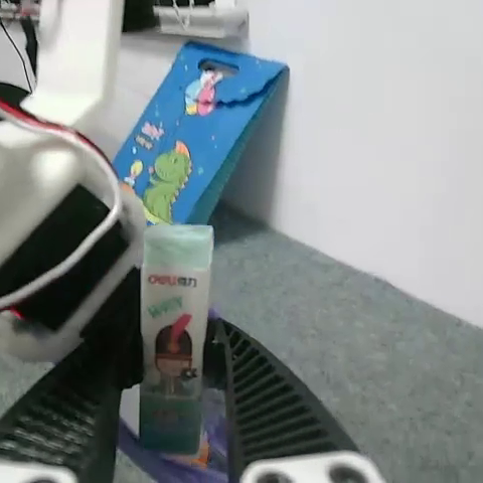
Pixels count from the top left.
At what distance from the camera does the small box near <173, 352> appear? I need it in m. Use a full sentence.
The estimated depth of the small box near <173, 352> from the camera is 0.119 metres.

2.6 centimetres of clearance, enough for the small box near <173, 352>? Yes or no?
Yes

